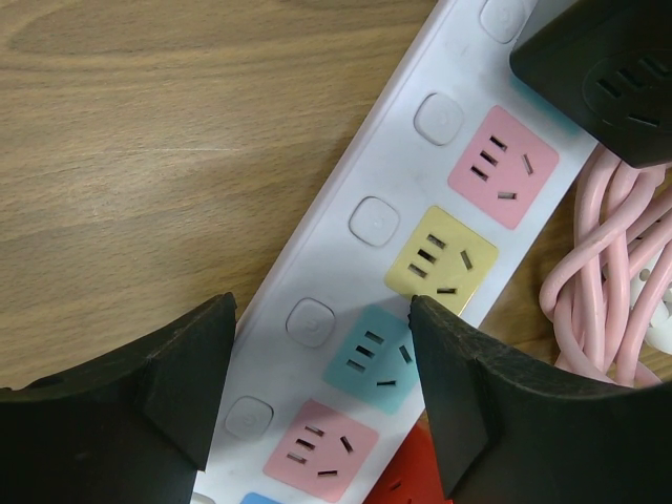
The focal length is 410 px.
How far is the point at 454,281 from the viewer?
15.2 cm

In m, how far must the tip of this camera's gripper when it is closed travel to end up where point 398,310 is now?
0.028

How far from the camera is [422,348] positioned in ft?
0.422

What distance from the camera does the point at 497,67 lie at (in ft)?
0.464

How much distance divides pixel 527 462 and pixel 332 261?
0.298 ft

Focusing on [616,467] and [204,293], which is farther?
[204,293]

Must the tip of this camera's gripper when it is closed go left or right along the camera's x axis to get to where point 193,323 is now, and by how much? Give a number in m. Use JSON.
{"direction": "left", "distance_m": 0.034}

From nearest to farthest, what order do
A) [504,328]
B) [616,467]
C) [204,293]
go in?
[616,467]
[204,293]
[504,328]

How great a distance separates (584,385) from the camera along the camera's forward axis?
0.067 meters

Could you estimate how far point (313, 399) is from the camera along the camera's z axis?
0.149m

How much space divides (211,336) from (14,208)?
0.094 meters

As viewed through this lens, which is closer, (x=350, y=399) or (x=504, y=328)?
(x=350, y=399)

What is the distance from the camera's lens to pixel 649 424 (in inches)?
1.58

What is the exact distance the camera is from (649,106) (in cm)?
11.2

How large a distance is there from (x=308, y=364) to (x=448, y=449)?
0.199 ft

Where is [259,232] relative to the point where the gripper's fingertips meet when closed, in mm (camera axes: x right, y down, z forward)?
(-26, -26, 16)

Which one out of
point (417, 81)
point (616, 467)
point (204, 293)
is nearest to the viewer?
point (616, 467)

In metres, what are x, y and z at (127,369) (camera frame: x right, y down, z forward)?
(-0.042, 0.022, 0.082)

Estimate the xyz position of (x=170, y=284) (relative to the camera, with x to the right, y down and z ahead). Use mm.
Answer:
(-67, 10, 162)

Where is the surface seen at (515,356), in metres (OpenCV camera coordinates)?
(0.038, 0.021, 0.088)

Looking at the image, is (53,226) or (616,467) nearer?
(616,467)

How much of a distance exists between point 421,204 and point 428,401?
6.6cm

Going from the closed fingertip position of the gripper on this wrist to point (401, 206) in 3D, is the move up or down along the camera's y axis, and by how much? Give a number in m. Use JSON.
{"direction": "up", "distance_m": 0.034}

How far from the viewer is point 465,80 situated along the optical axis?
5.52 inches

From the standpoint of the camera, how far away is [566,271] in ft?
0.545

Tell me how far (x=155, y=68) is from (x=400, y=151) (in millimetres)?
94

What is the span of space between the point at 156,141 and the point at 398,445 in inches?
5.82
